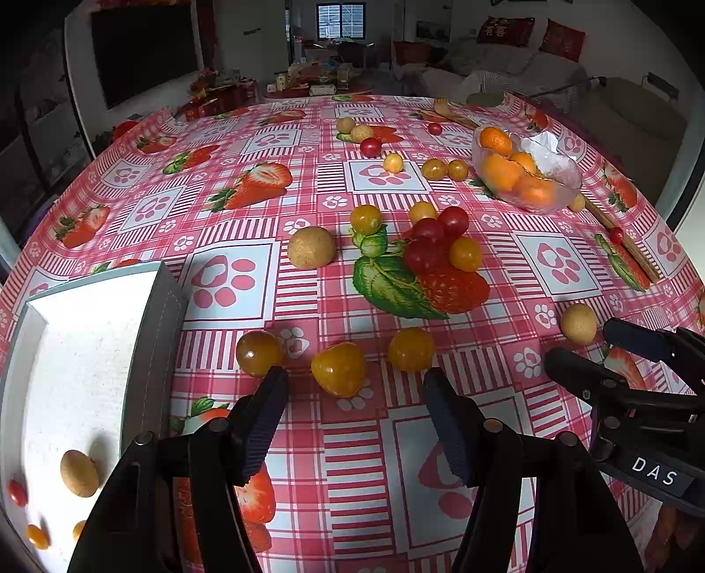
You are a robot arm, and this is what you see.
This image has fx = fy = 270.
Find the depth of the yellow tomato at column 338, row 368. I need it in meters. The camera sees the yellow tomato at column 338, row 368 at a depth of 0.108 m.
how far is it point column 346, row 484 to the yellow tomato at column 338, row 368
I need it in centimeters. Between point column 346, row 484 and the yellow tomato at column 338, row 368, the distance is 5.1 cm.
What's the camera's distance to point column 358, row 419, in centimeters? The distance from the camera to point column 358, row 419 is 11.4 cm.
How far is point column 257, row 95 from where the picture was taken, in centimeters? Looking through the camera, point column 257, row 95 is about 280.9 cm away.
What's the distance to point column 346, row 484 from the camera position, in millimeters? Seen from the camera, point column 346, row 484 lies at a depth of 96 mm.
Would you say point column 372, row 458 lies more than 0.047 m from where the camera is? Yes
